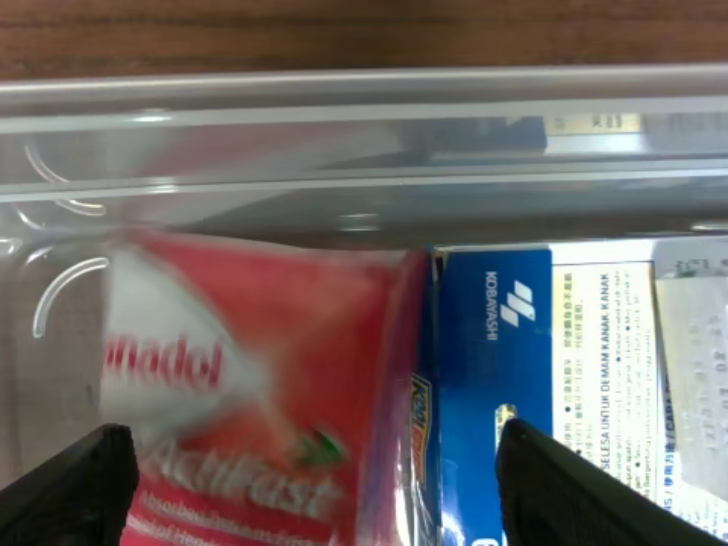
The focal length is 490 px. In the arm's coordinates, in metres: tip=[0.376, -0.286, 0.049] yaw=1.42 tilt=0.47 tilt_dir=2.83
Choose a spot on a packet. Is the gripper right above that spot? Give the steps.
Packet: pixel (261, 332)
Going straight down, the gripper lands at: (295, 430)
Gap right in the picture: about -0.007 m
Gap up in the picture: about 0.021 m
Picture right, in the arm's axes = (cos(yaw), sin(yaw)) = (cos(1.42), sin(1.42)) = (0.150, 0.989)
Picture up, in the arm's axes = (-sin(yaw), cos(yaw)) = (-0.989, 0.150)
Move = gap right * picture right + gap up * picture up = -0.007 * (0.150, 0.989) + 0.021 * (-0.989, 0.150) = (-0.022, -0.004) m
New position = tip + move = (0.376, -0.286) + (-0.022, -0.004) = (0.354, -0.290) m
Distance to move = sqrt((-0.022)^2 + (-0.004)^2) = 0.022 m
Lined up (within 0.02 m)? 0.022 >= 0.02, so no
